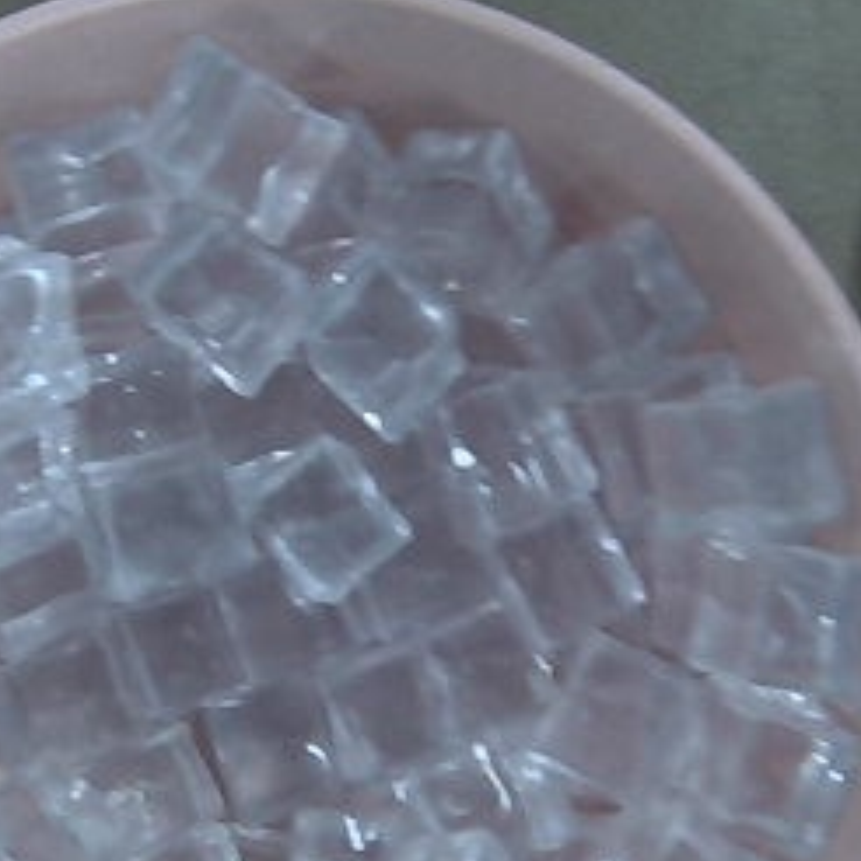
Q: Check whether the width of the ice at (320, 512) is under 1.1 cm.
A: No.
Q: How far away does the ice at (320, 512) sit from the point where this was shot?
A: I'd estimate 27.6 cm.
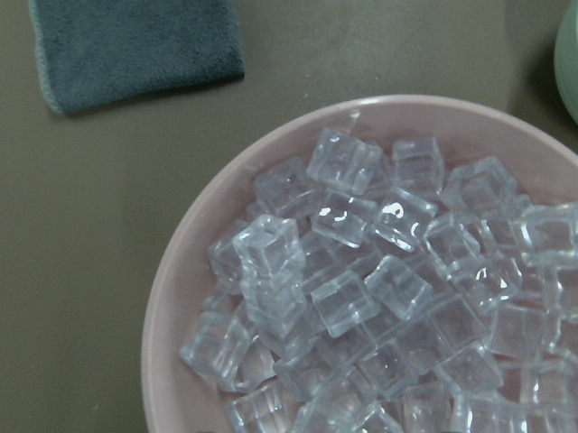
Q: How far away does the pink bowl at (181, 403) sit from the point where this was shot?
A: I'd estimate 17.0 cm.
